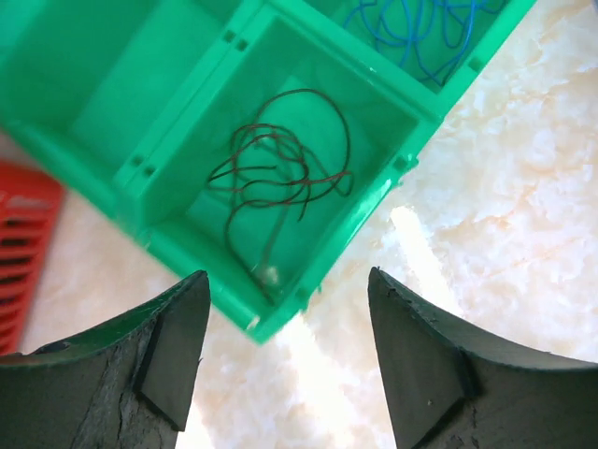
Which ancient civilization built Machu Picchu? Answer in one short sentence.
Machu Picchu was built by the Inca.
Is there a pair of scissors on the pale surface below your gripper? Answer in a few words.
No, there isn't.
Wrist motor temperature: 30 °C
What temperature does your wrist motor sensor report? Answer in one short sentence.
The wrist motor is at 30 °C.
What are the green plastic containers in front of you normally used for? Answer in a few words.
Storing and sorting small items
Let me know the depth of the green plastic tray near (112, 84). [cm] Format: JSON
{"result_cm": 29.1}
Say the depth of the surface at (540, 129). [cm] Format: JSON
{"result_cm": 26.5}
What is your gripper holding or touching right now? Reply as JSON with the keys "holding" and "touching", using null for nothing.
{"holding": null, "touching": null}
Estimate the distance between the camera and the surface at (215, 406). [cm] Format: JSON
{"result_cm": 28.7}
